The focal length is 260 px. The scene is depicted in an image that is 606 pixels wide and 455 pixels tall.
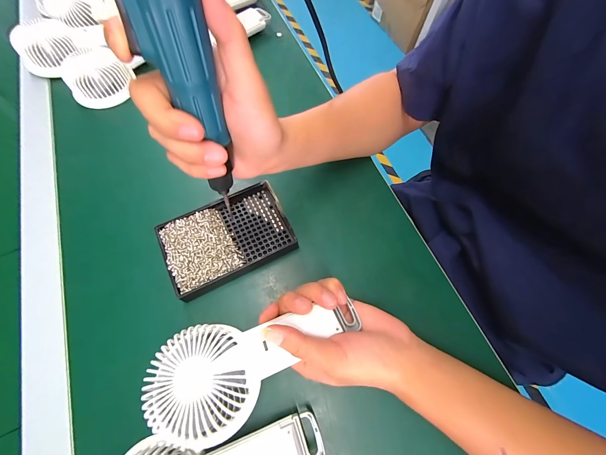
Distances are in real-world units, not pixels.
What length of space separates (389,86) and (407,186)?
0.160m

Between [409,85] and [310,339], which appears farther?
[409,85]

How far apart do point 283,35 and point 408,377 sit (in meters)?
0.542

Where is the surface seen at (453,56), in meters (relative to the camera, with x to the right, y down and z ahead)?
(0.148, -0.168, 0.252)

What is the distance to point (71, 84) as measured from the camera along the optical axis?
0.364 metres

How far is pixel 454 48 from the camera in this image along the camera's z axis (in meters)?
0.249

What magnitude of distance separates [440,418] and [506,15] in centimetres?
32.6

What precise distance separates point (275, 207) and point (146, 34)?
0.198 meters

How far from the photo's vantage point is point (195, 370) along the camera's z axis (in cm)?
19.6

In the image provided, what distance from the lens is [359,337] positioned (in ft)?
0.695

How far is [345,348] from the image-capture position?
19.8cm

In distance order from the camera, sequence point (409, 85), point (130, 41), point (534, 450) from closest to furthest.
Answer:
point (130, 41), point (534, 450), point (409, 85)

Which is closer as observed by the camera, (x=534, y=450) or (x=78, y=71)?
(x=534, y=450)

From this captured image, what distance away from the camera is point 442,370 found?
21.3 cm

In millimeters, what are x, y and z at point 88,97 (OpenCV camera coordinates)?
(-306, -185, 367)

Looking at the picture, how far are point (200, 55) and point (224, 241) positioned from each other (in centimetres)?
18.4

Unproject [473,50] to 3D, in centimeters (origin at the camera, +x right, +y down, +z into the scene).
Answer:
(15.3, -15.9, 23.1)

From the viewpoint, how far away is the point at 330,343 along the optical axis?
0.201 metres

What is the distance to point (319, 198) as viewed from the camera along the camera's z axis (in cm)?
33.3

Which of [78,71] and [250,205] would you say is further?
[78,71]

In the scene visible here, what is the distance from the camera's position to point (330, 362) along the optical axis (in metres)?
0.191

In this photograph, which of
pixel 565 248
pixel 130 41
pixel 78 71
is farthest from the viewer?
pixel 78 71

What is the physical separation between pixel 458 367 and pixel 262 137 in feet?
0.834
